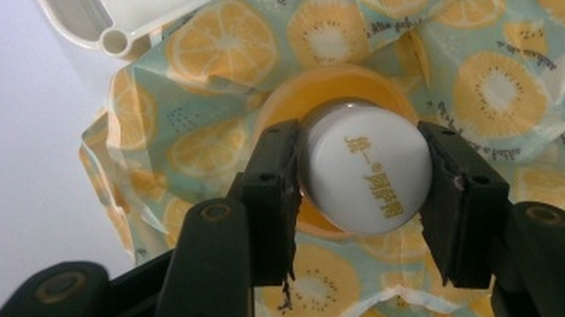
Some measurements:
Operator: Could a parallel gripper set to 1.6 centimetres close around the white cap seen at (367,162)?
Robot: no
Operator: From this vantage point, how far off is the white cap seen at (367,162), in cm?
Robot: 9.0 centimetres
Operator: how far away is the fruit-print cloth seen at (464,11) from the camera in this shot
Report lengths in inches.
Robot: 8.2 inches
